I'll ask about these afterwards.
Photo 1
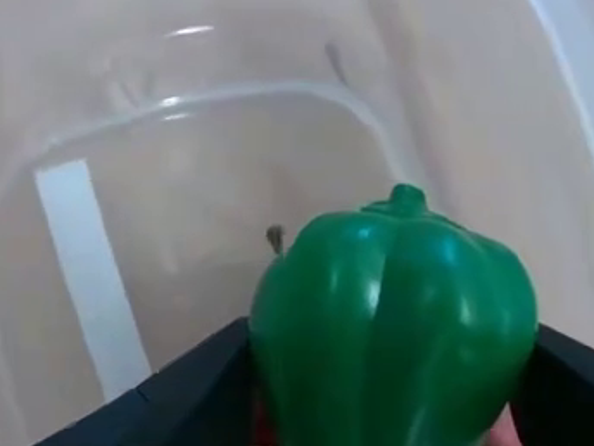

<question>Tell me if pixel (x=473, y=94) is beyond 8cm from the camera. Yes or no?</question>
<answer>Yes</answer>
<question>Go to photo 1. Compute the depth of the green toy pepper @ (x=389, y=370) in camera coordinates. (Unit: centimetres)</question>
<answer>That's 7.7cm.</answer>
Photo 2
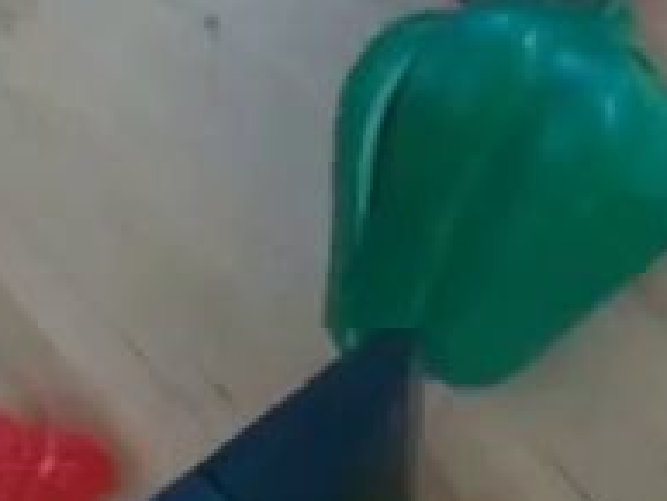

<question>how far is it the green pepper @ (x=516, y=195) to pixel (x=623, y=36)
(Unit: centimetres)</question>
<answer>Somewhere around 2.7cm.</answer>
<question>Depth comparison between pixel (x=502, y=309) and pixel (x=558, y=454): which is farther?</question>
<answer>That would be pixel (x=558, y=454).</answer>
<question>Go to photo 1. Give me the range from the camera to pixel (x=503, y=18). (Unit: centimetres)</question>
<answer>The camera is 13.1cm from pixel (x=503, y=18).</answer>
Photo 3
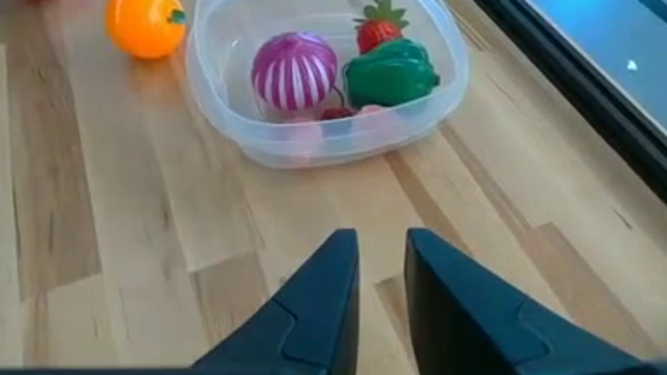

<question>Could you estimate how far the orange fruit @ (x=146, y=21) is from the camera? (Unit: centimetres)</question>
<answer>38.3cm or so.</answer>
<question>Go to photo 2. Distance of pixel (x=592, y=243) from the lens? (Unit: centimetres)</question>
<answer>It's 14.3cm away.</answer>
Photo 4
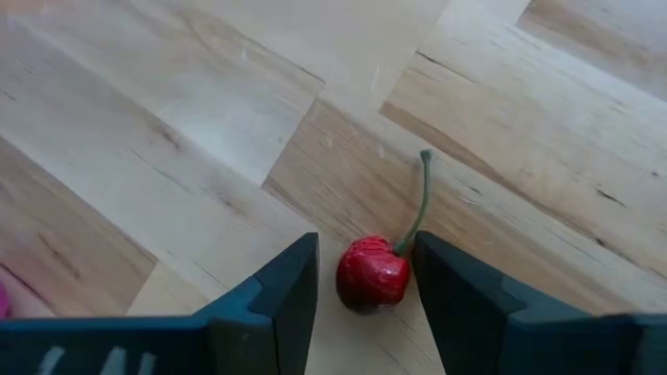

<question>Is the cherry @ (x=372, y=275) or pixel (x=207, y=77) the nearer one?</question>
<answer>Should be the cherry @ (x=372, y=275).</answer>
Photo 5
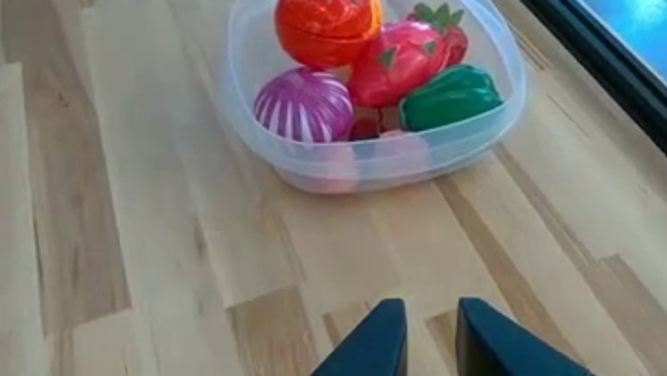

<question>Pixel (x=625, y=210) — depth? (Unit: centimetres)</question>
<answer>The depth is 32.6cm.</answer>
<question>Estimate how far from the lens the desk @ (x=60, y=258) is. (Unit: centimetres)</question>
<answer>It's about 33.4cm away.</answer>
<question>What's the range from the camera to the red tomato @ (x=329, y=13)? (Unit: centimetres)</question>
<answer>Somewhere near 34.0cm.</answer>
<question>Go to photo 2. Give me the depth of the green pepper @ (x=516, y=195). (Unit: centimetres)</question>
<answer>Maybe 13.9cm.</answer>
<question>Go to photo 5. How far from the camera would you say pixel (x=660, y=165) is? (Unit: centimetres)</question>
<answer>It's about 34.5cm away.</answer>
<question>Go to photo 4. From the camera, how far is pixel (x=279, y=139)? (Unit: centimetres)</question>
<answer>About 11.9cm.</answer>
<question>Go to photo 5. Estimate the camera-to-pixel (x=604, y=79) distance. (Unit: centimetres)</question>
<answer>Pixel (x=604, y=79) sits about 38.8cm away.</answer>
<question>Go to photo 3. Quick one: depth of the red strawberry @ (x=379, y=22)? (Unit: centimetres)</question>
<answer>Approximately 38.1cm.</answer>
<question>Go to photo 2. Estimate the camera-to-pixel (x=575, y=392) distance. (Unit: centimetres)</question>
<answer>Estimated at 17.1cm.</answer>
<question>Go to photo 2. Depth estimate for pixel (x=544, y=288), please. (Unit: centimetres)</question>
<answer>14.5cm or so.</answer>
